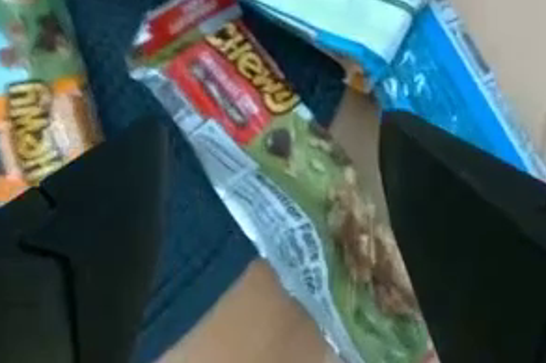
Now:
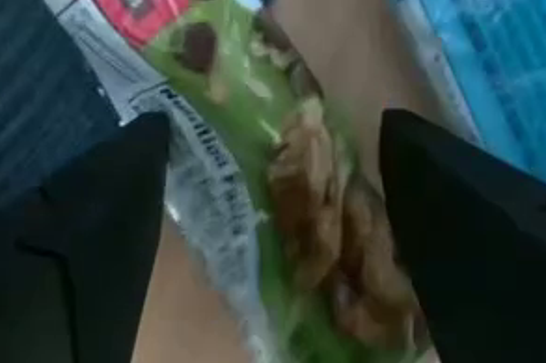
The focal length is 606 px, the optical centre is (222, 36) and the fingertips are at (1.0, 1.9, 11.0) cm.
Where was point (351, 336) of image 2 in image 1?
[392, 312]
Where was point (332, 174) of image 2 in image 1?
[365, 212]
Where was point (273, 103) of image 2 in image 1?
[326, 173]
